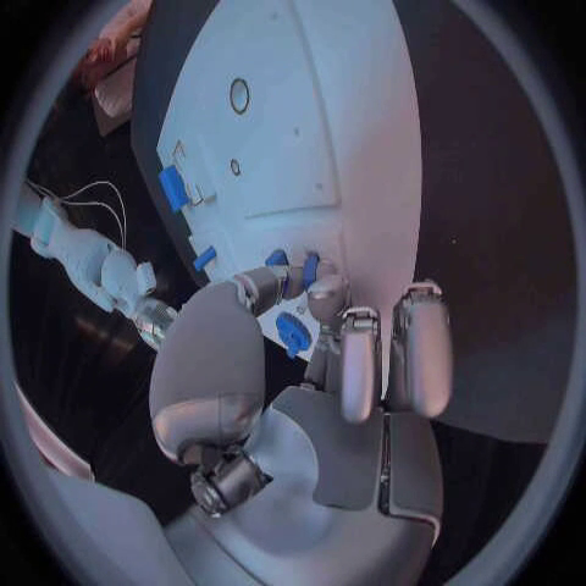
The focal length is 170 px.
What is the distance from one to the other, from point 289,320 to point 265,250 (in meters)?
0.087

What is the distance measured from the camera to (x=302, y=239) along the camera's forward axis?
0.133 metres

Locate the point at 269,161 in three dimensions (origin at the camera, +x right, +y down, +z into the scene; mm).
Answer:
(-19, -76, 106)

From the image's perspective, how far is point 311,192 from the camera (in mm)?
102

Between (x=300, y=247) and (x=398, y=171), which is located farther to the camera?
(x=300, y=247)

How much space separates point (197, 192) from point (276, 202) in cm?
11.6

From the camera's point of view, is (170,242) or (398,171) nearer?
(398,171)

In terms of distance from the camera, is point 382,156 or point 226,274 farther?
point 226,274

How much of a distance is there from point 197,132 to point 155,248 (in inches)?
21.27

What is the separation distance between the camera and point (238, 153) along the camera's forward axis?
116 millimetres

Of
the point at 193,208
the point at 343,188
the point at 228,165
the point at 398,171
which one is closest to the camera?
the point at 398,171

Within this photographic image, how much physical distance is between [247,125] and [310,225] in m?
0.081

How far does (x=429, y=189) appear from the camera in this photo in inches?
2.56

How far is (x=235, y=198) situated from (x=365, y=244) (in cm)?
13.2

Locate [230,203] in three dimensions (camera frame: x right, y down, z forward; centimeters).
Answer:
(-7.3, -7.9, 16.5)

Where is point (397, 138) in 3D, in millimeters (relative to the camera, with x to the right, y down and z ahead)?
(54, -64, 61)

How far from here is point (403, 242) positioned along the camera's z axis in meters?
0.089

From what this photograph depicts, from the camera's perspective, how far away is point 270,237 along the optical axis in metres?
0.156

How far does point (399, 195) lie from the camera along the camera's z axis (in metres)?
0.077

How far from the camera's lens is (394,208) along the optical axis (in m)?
0.082

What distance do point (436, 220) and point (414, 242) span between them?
0.71 inches

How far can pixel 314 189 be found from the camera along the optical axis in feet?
0.328

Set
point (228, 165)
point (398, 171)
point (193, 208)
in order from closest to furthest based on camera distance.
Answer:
1. point (398, 171)
2. point (228, 165)
3. point (193, 208)
